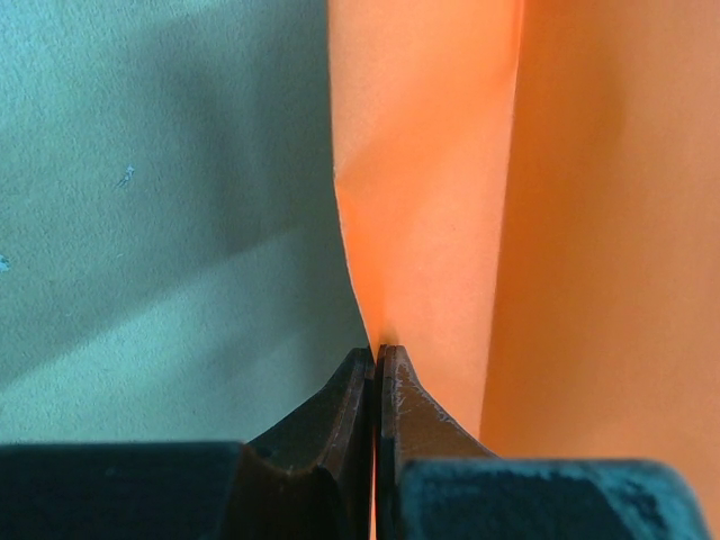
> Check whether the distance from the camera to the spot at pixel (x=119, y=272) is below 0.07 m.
no
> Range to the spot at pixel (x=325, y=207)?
approx. 0.189 m
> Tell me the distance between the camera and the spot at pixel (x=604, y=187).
approx. 0.160 m
